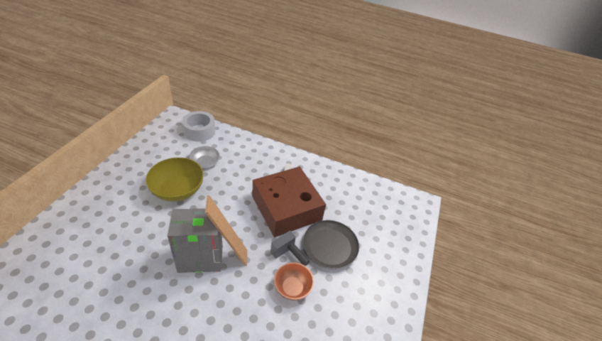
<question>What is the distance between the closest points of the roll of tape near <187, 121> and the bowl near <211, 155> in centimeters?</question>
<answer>5.2</answer>
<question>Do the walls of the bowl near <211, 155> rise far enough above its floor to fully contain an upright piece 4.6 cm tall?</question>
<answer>No.</answer>
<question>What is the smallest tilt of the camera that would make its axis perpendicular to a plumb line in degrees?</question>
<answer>45</answer>
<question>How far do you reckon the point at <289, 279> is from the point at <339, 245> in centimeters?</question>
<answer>17.0</answer>
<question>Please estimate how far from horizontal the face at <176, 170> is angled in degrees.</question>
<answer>47</answer>
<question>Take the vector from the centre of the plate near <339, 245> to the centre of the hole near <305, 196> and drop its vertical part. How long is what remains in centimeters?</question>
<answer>13.0</answer>
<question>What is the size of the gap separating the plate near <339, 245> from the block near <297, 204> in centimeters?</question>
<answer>1.0</answer>
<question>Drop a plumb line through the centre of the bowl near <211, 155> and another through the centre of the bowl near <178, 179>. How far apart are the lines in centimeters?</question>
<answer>13.2</answer>
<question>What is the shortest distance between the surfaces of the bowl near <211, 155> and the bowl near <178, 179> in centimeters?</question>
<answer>1.4</answer>
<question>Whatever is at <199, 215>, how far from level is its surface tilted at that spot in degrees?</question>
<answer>0</answer>
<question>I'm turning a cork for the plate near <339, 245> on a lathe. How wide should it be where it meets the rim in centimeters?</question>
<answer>14.7</answer>
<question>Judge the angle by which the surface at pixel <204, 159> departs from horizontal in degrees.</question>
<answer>0</answer>
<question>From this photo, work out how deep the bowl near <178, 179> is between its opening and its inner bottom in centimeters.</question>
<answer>4.8</answer>
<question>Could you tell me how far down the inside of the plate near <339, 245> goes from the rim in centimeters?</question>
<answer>1.5</answer>
